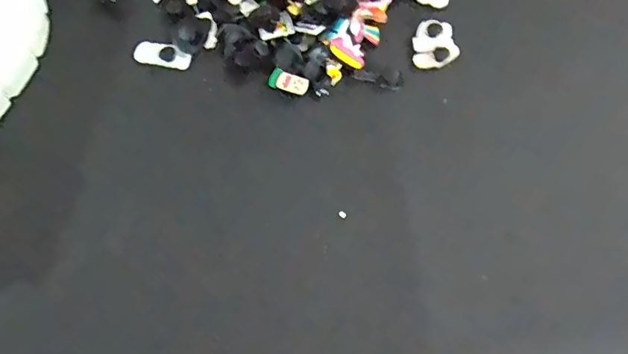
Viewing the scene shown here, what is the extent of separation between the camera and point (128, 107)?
0.316 metres

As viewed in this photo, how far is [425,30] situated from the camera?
1.033 ft

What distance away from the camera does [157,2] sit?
33.6 centimetres

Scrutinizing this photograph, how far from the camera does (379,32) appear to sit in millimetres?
316

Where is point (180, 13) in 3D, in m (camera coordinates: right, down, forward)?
(-0.101, -0.123, 0.324)

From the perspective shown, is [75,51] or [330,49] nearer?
[330,49]

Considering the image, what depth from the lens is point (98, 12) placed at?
1.123 ft

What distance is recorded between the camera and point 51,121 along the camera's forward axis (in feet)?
1.018

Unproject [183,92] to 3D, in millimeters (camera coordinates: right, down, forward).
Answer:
(-96, -62, 316)

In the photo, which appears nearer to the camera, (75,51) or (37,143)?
(37,143)

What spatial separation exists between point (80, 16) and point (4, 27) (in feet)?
0.198

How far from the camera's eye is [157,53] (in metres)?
0.314

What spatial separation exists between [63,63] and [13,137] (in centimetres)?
6.8

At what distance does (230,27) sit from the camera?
317 mm

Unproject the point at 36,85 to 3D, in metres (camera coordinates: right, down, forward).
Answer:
(-0.205, -0.068, 0.318)

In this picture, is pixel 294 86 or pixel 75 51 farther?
pixel 75 51

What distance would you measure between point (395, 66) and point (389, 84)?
1.5 centimetres

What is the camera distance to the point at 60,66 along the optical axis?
0.326m

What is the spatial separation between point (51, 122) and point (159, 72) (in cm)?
8.5

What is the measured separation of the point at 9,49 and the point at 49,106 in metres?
0.044

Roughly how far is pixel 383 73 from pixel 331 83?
0.126 feet
